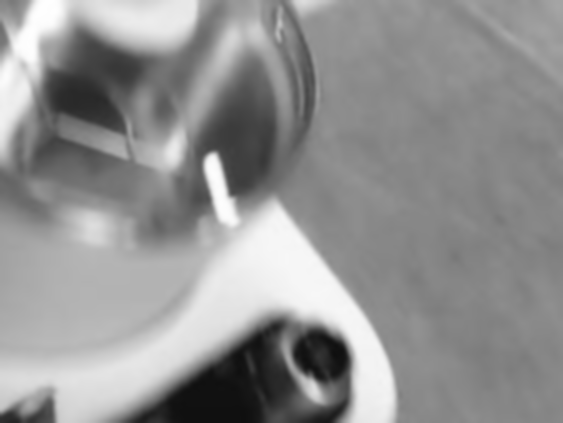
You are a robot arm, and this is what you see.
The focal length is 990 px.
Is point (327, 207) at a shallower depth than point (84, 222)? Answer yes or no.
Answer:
No
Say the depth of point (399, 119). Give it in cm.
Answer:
Its depth is about 60.7 centimetres.
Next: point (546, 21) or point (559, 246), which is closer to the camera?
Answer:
That's point (559, 246).
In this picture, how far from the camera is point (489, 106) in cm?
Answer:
65.9 centimetres from the camera.
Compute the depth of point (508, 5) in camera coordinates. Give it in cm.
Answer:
It's about 74.0 centimetres away.
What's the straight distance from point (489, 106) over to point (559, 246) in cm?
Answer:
Looks like 10.9 centimetres.
